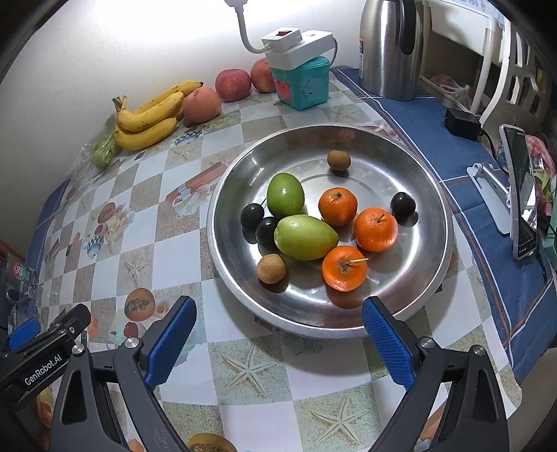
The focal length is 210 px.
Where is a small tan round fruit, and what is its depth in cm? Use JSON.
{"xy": [271, 267], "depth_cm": 17.3}
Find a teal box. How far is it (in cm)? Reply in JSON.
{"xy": [302, 87], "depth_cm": 26.6}
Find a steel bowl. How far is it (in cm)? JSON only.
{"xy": [405, 275], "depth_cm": 16.7}
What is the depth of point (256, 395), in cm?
14.4
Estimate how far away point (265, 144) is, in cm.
23.1
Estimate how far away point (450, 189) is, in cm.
19.9
